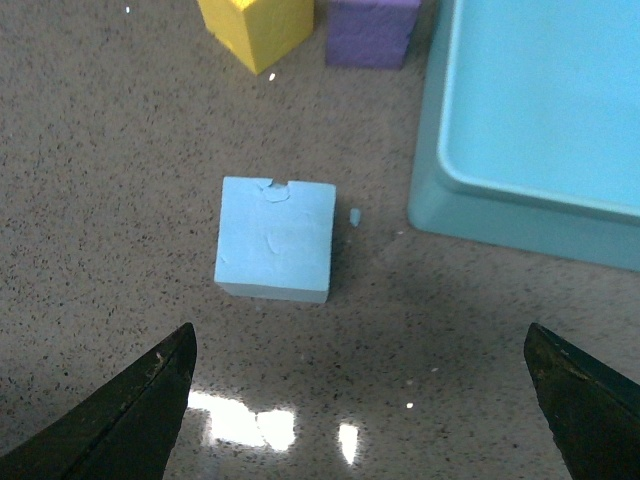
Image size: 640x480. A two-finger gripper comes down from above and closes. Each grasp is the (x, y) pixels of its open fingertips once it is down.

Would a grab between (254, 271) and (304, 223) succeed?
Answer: No

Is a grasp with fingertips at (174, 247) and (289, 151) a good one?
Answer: No

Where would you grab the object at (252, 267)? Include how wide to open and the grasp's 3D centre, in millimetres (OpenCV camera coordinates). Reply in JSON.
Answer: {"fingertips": [[212, 242], [348, 250]], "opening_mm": 80, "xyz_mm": [-23, 1, 233]}

